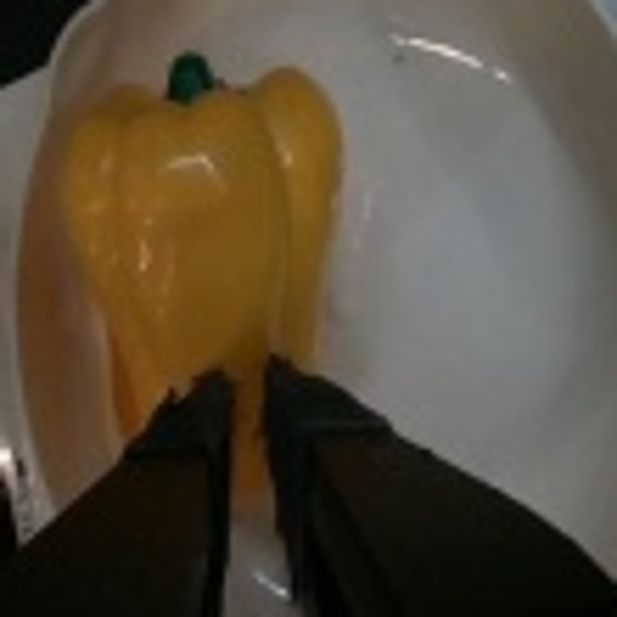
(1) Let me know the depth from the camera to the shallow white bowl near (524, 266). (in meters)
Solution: 0.166 meters
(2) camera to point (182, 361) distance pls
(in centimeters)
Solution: 14.2 centimeters
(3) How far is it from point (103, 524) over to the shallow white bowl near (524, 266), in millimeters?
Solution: 98 millimeters
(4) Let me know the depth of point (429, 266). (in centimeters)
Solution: 17.1 centimeters
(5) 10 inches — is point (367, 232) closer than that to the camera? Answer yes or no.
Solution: yes
